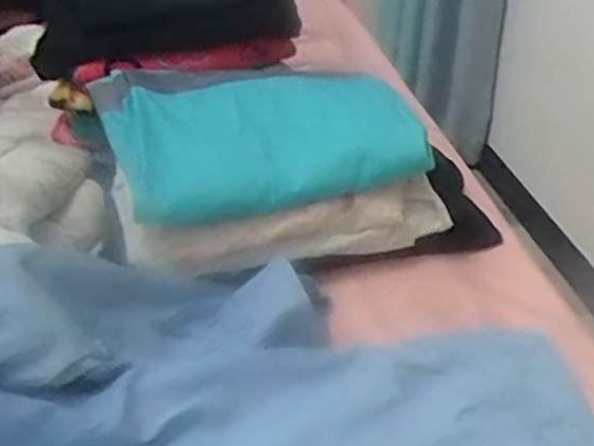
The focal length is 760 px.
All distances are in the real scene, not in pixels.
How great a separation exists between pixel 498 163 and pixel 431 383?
1.228 m

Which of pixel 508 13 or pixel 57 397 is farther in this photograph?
pixel 508 13

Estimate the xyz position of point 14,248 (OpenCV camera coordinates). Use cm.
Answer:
(-20.3, 1.9, 55.6)

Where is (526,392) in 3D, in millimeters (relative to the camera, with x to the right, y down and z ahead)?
(176, 130, 576)

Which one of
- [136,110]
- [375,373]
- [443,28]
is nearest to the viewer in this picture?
[375,373]

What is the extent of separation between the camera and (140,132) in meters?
0.636

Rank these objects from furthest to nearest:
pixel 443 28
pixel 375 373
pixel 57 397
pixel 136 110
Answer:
1. pixel 443 28
2. pixel 136 110
3. pixel 375 373
4. pixel 57 397

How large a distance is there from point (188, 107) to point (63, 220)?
0.149 metres

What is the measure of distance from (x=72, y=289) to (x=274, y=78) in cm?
30.1

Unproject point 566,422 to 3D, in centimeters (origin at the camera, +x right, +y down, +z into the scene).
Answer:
(20.0, 14.8, 55.5)

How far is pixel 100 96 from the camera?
0.767 m

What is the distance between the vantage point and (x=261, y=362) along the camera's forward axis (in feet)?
1.942

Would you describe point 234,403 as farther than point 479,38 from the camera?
No

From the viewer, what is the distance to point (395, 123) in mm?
689

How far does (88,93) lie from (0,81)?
212mm

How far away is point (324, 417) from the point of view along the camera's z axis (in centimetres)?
55.7

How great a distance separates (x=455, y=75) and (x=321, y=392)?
1.135 meters

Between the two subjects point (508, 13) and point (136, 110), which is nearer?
point (136, 110)

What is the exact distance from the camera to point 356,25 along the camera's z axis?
154.8 cm

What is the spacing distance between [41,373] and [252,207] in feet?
0.707

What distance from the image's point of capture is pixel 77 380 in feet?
1.756

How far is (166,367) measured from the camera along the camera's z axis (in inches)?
23.10

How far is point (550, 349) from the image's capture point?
0.621 m
